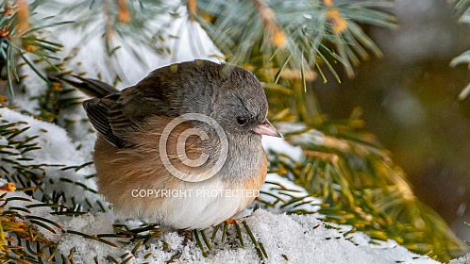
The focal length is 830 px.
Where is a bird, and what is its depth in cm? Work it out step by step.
Position in the image: (178, 142)
Opposite edges: (97, 139), (280, 137)
Span in pixels = sqrt((280 - 97)^2 + (139 - 137)^2) = 183 px
Physical span: about 9.5 cm
Depth = focal length * physical span / span in pixels = 830 * 9.5 / 183 = 43.1 cm
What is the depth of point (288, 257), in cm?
36.8
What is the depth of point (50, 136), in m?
0.43
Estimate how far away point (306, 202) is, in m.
0.43
